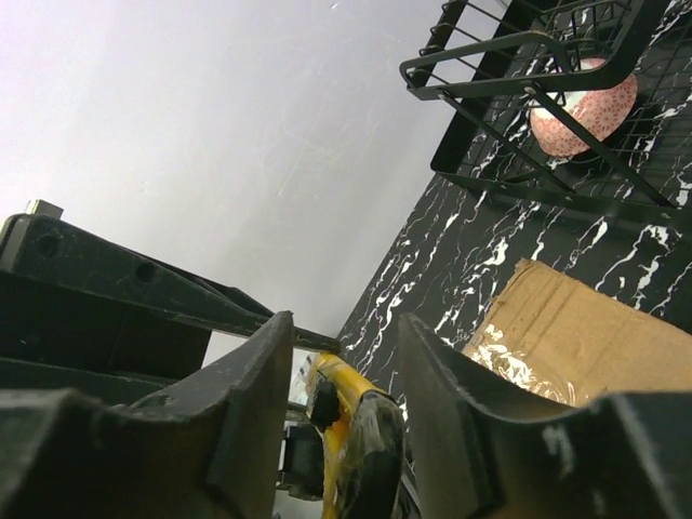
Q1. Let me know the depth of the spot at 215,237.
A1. About 0.727m from the camera.

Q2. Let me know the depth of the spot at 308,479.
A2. About 0.496m from the camera.

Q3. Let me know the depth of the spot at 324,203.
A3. About 0.770m from the camera.

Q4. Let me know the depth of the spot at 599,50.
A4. About 0.533m from the camera.

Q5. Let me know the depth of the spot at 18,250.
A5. About 0.137m from the camera.

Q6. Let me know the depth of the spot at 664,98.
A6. About 0.448m from the camera.

